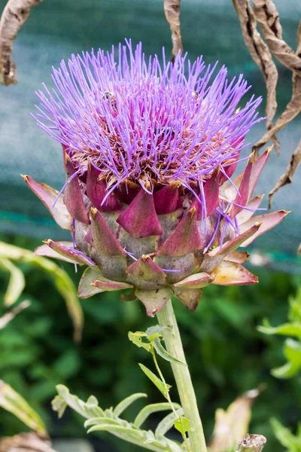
hey which is further back, the purple floret or the dried brown leaf @ <232, 422> Answer: The dried brown leaf
Report the point-to-point distance between the purple floret @ <147, 117> and the dried brown leaf @ <232, 422>. Answer: About 7 in
Compute the real length of the purple floret. Answer: About 4 in
